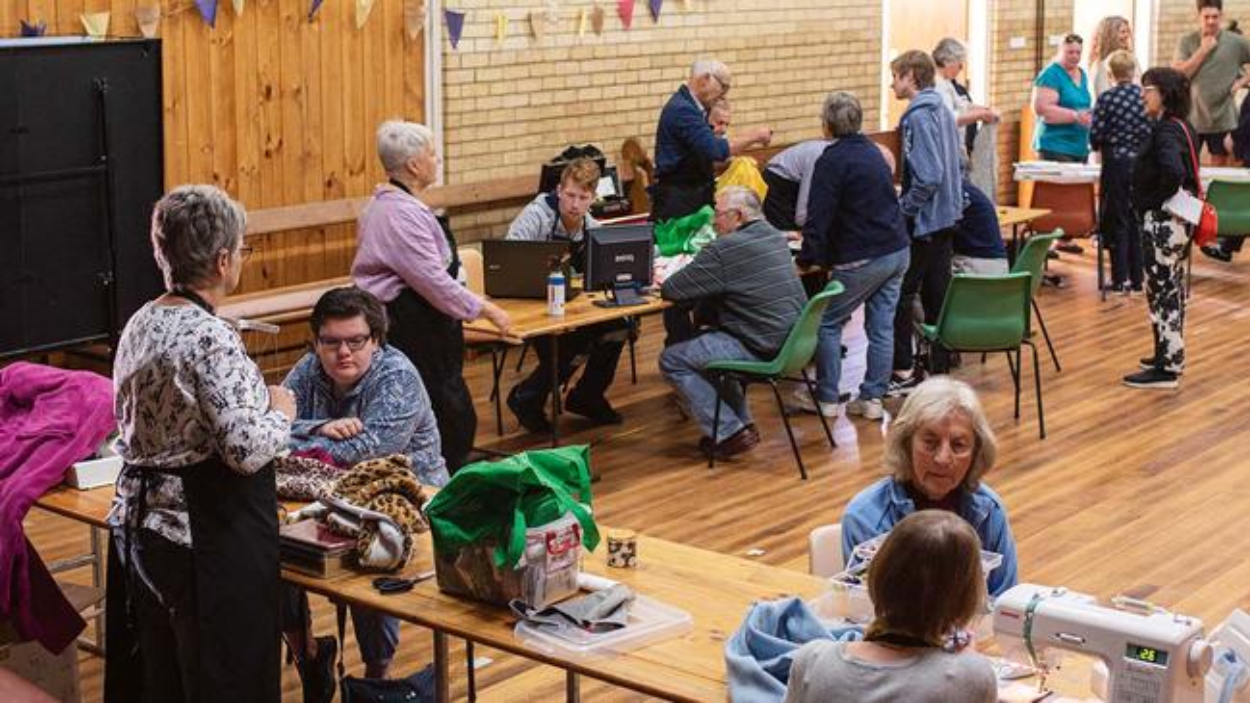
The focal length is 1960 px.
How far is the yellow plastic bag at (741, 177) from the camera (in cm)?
1114.8
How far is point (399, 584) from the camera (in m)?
4.758
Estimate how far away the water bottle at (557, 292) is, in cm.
842.2
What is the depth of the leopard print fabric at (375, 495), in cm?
511.3
